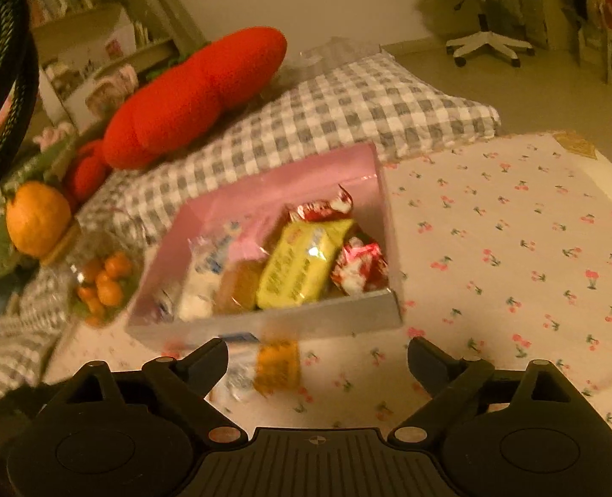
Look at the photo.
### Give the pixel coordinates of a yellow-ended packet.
(277,365)

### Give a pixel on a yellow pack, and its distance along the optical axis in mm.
(301,261), 232 mm

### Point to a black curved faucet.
I can't spot any black curved faucet.

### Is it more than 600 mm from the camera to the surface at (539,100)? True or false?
True

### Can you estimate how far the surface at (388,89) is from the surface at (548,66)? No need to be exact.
~1609 mm

